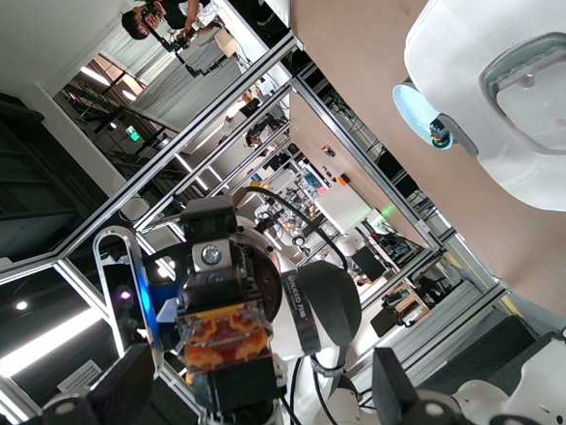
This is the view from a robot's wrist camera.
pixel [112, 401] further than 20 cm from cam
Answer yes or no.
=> No.
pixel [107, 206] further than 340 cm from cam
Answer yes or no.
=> No.
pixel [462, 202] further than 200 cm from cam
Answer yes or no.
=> No.
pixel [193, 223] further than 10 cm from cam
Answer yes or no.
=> Yes.
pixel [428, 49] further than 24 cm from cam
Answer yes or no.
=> Yes.
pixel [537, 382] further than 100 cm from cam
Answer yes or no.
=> No.
